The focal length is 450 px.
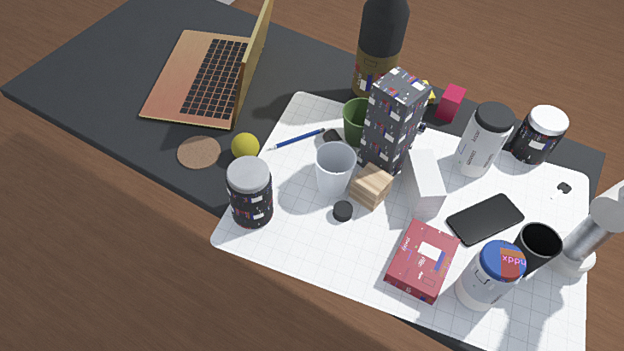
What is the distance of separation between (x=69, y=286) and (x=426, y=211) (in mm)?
1468

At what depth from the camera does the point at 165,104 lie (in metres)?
0.995

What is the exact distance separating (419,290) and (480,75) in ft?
6.790

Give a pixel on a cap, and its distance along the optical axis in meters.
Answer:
[343, 211], 0.838 meters

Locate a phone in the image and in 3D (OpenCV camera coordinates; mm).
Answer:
(485, 219), at (324, 84, 854)

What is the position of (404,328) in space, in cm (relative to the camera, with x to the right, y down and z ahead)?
(34.1, 56.3, 166.1)

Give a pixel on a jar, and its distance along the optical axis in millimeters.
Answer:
(490, 275), 658 millimeters

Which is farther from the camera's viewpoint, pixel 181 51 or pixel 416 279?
pixel 181 51

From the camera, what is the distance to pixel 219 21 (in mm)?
1201

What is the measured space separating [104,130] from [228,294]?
0.938m

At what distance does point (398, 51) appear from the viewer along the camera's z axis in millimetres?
904

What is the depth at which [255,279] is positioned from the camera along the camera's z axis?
1.747 metres

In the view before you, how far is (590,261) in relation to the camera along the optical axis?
0.781 meters

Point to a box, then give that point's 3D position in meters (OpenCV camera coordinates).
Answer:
(422,261), at (0.188, 0.147, 0.771)

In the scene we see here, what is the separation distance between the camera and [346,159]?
0.860 metres

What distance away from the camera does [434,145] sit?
38.20 inches

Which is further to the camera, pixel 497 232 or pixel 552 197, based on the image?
pixel 552 197

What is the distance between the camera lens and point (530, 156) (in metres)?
0.925

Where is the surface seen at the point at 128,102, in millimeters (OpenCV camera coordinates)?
(-414, -166, 1011)

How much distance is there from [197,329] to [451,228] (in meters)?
1.129

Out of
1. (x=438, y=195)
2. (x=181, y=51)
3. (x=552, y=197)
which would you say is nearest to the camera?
(x=438, y=195)
